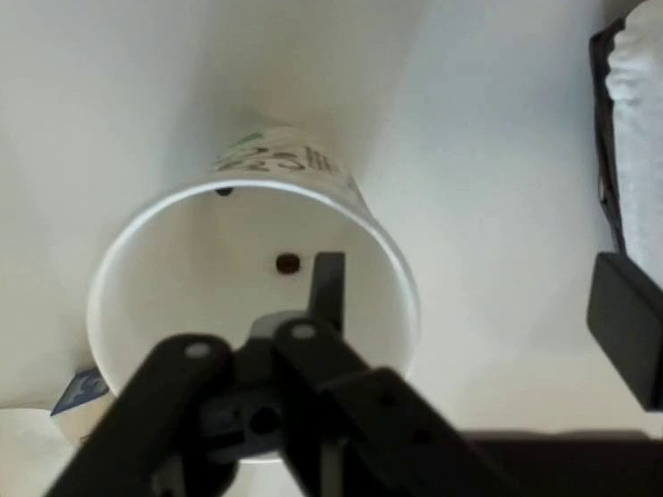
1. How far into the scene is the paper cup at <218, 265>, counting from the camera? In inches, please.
Maybe 10.8 in.
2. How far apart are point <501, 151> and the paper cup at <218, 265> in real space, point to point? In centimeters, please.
They're about 12.9 cm apart.
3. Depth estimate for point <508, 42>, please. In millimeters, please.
257 mm, roughly.
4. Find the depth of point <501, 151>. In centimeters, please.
Looks like 27.5 cm.
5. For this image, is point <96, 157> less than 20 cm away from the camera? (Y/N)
N
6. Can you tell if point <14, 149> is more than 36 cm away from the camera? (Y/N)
N
